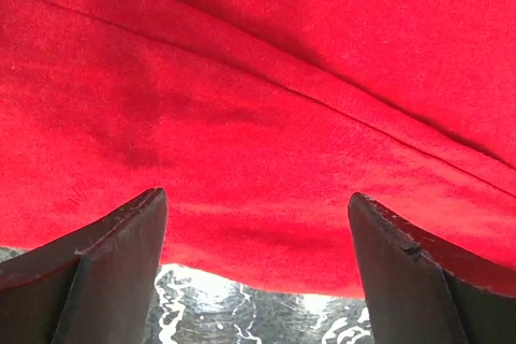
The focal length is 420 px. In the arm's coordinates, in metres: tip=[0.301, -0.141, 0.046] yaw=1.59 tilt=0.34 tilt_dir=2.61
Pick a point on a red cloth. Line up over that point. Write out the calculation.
Red cloth: at (267, 52)
Going straight down, the gripper lands at: (245, 154)
Error right in the picture ≈ 0.009 m
Error up in the picture ≈ 0.043 m
Picture right, in the arm's axes = (cos(yaw), sin(yaw)) = (cos(1.59), sin(1.59)) = (-0.019, 1.000)
Picture up, in the arm's axes = (-sin(yaw), cos(yaw)) = (-1.000, -0.019)
Move = error right · picture right + error up · picture up = 0.009 · (-0.019, 1.000) + 0.043 · (-1.000, -0.019) = (-0.043, 0.008) m
Goal = tip + move = (0.301, -0.141) + (-0.043, 0.008) = (0.258, -0.133) m
Length of the move = √((-0.043)² + 0.008²) = 0.044 m
Lined up already (within 0.02 m)? 0.044 ≥ 0.02, so no
